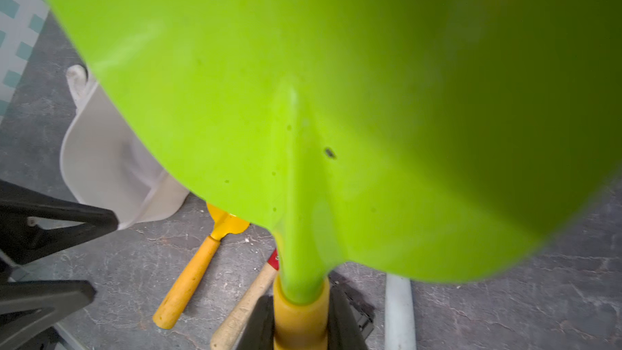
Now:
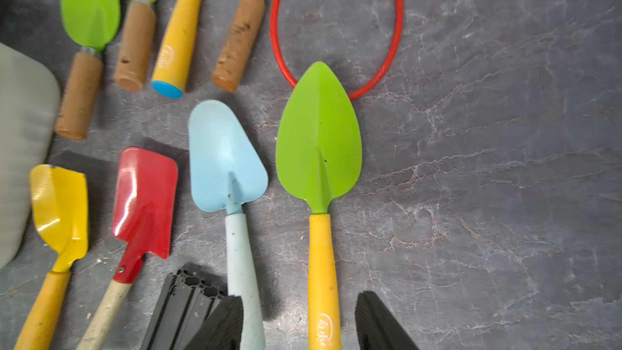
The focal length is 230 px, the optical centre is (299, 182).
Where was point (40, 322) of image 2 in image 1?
[192, 277]
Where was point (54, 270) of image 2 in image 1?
[212, 236]
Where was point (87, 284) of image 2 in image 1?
[230, 256]
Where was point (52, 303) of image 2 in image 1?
[204, 264]
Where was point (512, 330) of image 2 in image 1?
out of view
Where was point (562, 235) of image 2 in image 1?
out of view
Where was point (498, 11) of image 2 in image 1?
out of view
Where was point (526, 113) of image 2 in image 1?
out of view
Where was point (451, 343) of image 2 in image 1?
out of view
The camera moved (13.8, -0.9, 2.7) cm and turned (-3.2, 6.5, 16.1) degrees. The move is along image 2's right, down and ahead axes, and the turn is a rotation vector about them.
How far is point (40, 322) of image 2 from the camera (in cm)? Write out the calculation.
In image 1: (192, 277)
Lens distortion: small, but non-square pixels can throw off triangulation
Estimated depth ~ 22.7 cm
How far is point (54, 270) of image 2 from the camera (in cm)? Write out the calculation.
In image 1: (212, 236)
Lens distortion: small
Without the rotation = (212, 236) rotated by (3.2, -6.5, -16.1) degrees = (200, 251)
Shift in x = 200 - 54 = 146 px
Pixels from centre = 200 - 299 = -99 px
Depth = (focal length * move right - pixels from centre * move ahead) / shift = (230 * 13.8 - (-99) * 2.7) / 146 = (3174 - (-267.3)) / 146 = 3441.3 / 146 = 23.6 cm
